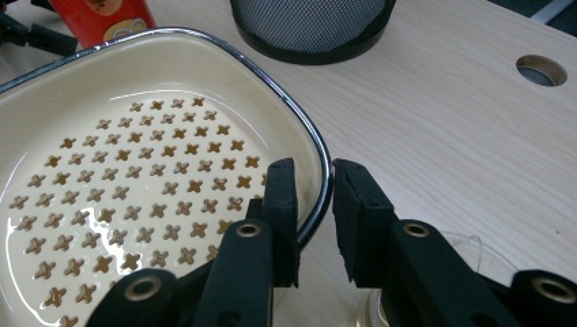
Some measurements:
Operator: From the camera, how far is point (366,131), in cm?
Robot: 27.9
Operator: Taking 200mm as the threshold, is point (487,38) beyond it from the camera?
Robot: Yes.
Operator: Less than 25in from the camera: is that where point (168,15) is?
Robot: Yes.
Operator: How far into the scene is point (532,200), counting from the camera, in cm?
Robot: 24.2
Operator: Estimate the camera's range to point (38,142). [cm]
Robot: 16.0
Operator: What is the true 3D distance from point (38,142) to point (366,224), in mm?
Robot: 180
